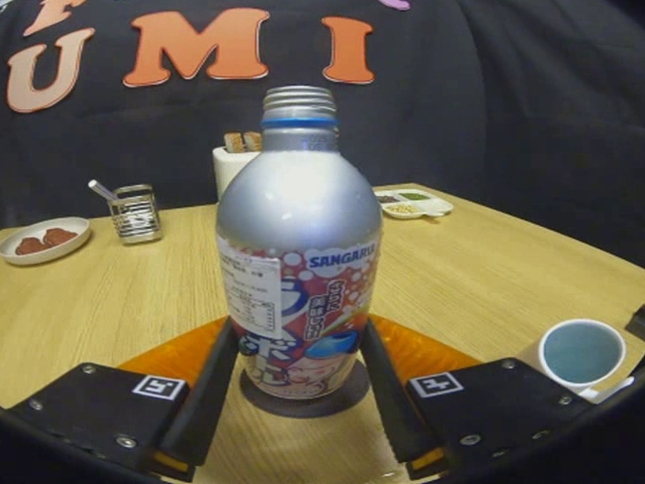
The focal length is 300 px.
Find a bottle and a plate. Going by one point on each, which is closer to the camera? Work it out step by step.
Bottle: pixel (300, 226), depth ~ 9.3 cm
Plate: pixel (72, 224), depth ~ 49.2 cm
Compare the depths: 9.3 < 49.2
Closer: bottle
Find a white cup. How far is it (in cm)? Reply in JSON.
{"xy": [230, 162], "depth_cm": 42.7}
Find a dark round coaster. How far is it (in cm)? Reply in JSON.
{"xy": [316, 408], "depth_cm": 15.3}
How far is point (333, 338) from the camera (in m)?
0.11
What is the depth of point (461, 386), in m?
0.06
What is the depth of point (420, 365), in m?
0.09
